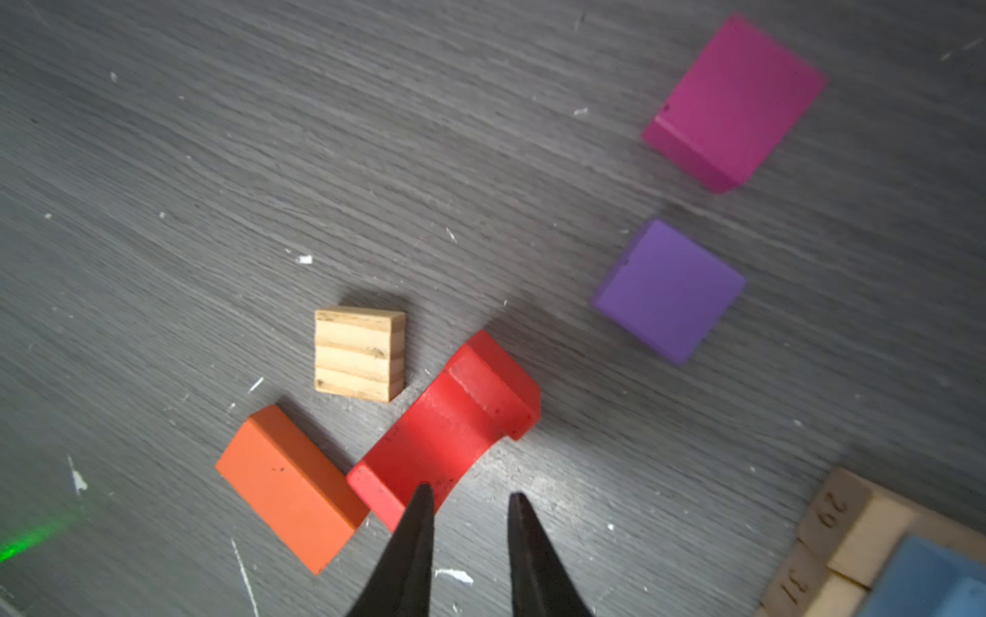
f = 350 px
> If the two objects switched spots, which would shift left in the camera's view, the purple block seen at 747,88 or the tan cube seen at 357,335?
the purple block
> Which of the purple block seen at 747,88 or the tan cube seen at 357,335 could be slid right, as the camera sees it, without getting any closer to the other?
the purple block
